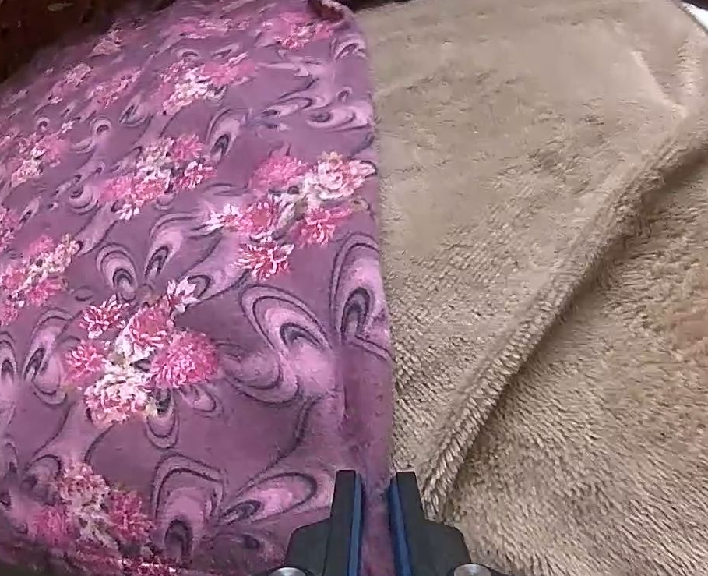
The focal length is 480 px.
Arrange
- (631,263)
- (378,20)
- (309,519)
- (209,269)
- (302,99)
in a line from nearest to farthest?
(309,519) → (631,263) → (209,269) → (302,99) → (378,20)

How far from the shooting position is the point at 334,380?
0.141 meters

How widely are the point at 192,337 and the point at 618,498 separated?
14.7 centimetres

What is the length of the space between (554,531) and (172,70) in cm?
32.5

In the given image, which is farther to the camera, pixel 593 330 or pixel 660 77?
pixel 660 77

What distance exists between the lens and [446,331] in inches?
5.71

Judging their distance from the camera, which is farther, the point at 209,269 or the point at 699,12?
the point at 699,12

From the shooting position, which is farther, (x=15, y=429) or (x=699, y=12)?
(x=699, y=12)

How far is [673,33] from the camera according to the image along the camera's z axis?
0.207 meters

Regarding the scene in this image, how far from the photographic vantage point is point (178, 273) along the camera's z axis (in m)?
0.179

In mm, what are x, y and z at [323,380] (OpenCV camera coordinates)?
(-9, 28, 141)

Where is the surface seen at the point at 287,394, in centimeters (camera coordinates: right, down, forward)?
(-2.0, 3.1, 14.0)

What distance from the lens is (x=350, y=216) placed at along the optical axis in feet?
0.577

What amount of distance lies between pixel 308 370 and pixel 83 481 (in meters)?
0.094

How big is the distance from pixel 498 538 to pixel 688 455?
63 millimetres

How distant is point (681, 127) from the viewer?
0.164 metres

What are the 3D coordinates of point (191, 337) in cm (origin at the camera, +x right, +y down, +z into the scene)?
(-5.7, 1.6, 16.1)

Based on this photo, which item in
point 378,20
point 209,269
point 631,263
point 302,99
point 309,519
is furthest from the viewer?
point 378,20

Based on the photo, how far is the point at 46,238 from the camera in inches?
8.67

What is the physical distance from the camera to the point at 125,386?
157 mm

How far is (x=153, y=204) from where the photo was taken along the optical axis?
0.208m

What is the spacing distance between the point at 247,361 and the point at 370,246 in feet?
0.188

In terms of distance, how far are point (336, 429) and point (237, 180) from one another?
12.0 cm
